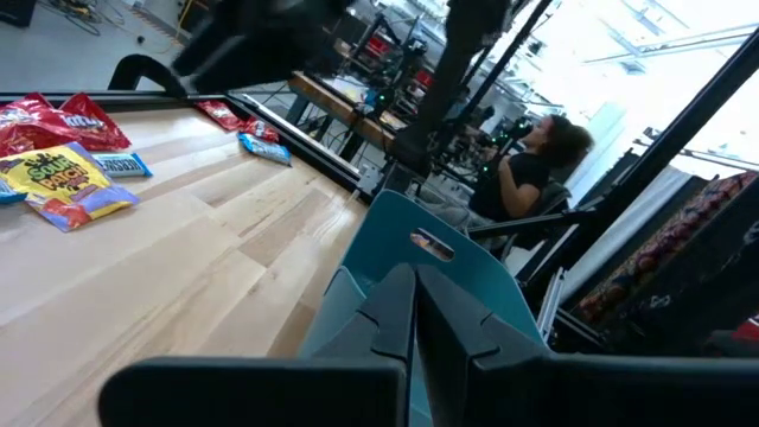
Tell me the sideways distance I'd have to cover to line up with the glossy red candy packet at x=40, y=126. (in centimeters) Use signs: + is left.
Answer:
+31.2
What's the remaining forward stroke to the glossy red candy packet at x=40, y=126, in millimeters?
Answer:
245
